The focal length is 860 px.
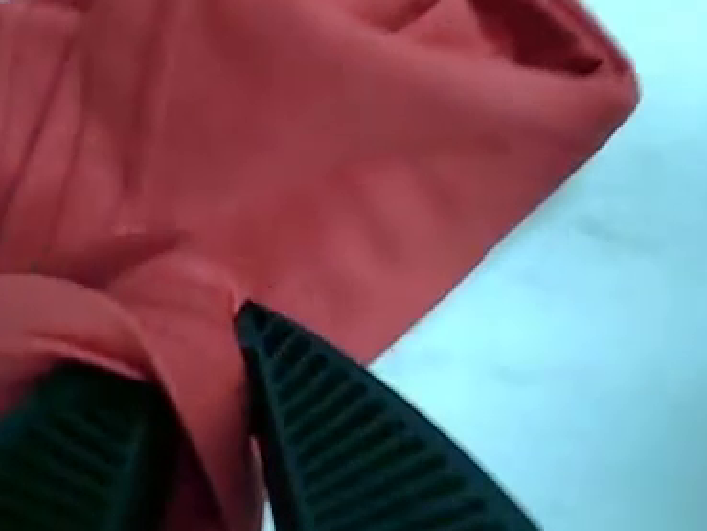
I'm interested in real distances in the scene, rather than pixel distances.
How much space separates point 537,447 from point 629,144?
7.5 cm

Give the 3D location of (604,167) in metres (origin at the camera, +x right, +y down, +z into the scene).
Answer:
(0.057, -0.022, 0.203)

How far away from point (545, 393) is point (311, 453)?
0.412 ft

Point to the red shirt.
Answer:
(288, 62)

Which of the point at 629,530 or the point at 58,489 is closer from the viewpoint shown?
the point at 58,489

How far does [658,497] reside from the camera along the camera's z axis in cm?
22.2

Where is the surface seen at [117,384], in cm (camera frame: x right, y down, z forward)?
(-3.0, 1.5, 11.0)

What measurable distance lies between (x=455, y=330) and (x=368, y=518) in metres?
0.123

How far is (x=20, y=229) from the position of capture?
0.170m

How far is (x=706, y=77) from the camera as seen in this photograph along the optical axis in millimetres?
199

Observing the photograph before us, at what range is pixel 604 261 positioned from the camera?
208 mm

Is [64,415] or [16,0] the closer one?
[64,415]

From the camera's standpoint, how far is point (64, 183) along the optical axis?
17.0cm

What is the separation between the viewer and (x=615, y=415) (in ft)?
0.713

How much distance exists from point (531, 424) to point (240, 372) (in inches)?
4.34

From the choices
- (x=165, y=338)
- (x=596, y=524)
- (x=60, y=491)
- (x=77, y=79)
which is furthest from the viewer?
(x=596, y=524)

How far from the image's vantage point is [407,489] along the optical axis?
0.309 feet

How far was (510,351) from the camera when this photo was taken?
212 millimetres
